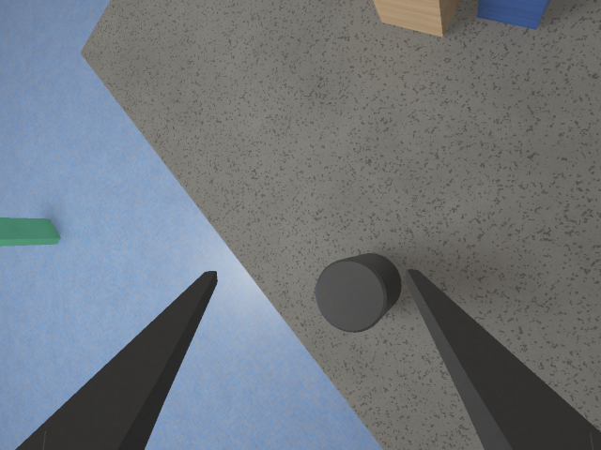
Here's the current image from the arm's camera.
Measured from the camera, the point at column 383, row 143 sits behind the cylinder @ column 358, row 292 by 4 centimetres.
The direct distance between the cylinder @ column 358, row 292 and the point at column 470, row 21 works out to 14 centimetres.
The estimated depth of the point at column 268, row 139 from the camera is 22 centimetres.
